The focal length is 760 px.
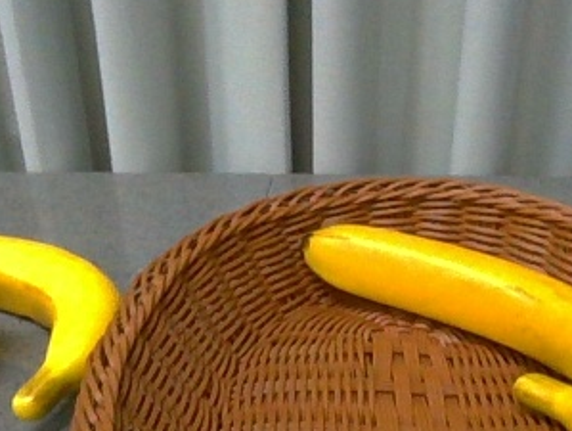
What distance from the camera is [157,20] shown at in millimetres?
628

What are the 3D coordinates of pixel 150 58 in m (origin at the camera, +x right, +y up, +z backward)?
(-0.110, 0.125, -0.636)

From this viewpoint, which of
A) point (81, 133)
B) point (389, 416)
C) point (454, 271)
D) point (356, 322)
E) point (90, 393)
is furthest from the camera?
point (81, 133)

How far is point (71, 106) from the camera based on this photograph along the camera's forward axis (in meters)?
0.663

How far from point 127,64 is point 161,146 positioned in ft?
0.245

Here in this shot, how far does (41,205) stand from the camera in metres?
0.598

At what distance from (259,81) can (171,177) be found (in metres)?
0.108

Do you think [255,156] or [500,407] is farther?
[255,156]

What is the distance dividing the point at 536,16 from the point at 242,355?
39.8 centimetres

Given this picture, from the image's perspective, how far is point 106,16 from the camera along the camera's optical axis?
24.22 inches

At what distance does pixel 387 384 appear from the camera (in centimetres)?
35.8

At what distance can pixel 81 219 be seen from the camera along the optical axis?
0.572 metres

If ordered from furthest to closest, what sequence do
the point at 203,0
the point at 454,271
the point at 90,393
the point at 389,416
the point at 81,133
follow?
the point at 81,133 > the point at 203,0 > the point at 454,271 > the point at 389,416 > the point at 90,393

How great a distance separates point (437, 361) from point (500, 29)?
0.328 m

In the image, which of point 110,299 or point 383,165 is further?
point 383,165

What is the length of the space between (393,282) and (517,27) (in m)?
0.310

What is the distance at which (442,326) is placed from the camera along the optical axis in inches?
15.84

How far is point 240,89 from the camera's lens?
642 millimetres

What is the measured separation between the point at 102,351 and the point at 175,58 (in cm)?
40.0

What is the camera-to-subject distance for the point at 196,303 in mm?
369

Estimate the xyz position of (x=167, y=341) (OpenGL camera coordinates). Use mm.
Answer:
(-53, -56, -336)

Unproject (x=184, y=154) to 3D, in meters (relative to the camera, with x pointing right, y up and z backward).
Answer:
(-0.090, 0.053, -0.691)
